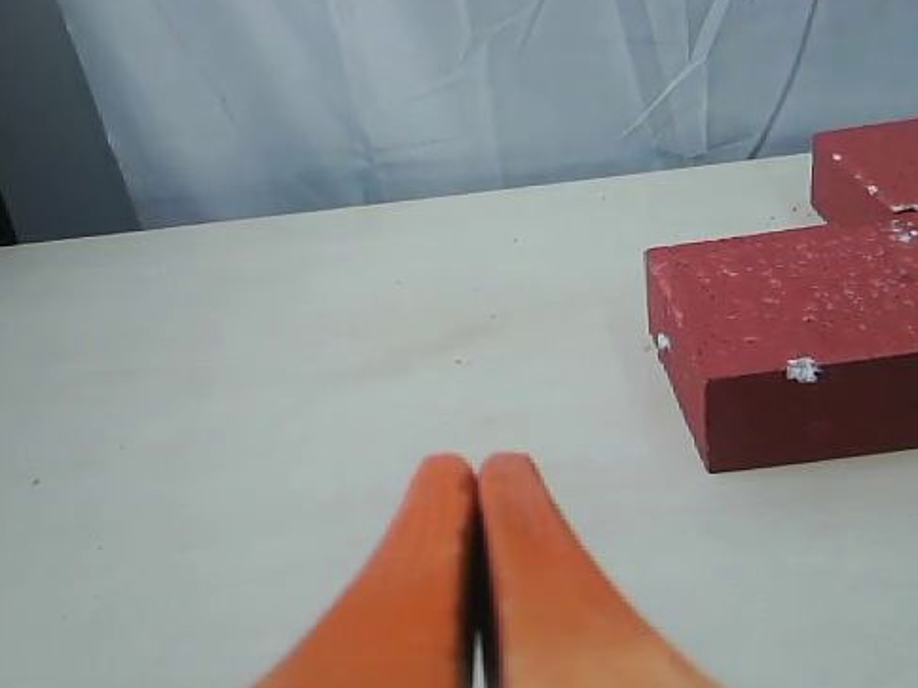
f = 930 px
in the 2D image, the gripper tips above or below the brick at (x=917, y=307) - below
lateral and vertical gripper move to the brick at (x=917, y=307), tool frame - 190 mm right, 80 mm down
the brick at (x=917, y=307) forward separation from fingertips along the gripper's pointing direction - 270 mm
